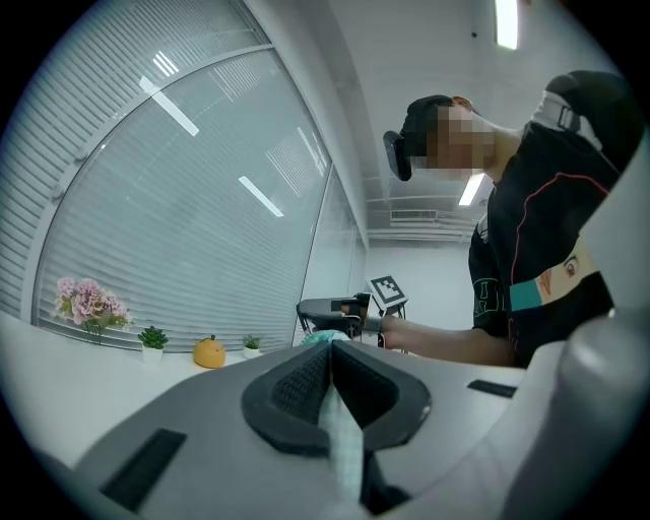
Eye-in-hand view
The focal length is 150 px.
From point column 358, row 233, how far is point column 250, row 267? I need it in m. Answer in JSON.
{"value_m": 2.10}

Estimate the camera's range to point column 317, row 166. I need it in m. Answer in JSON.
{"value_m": 1.11}

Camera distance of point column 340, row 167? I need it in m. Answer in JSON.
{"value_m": 1.54}

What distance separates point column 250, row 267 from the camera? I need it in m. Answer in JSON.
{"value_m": 0.61}

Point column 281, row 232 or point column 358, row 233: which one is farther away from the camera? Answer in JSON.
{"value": "point column 358, row 233"}

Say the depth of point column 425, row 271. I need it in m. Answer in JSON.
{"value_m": 2.84}

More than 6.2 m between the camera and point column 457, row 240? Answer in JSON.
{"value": false}

